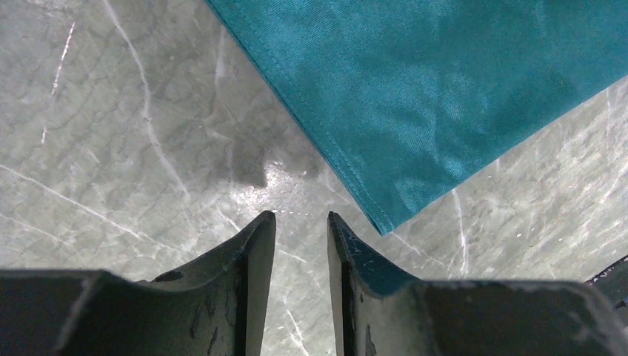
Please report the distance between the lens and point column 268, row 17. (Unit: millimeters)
127 millimeters
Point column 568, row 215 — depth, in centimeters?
23 centimeters
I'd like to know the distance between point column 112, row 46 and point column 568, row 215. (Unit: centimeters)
30 centimeters
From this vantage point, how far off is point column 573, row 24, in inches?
6 inches
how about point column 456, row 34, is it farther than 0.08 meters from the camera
yes
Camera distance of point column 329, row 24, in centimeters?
13 centimeters
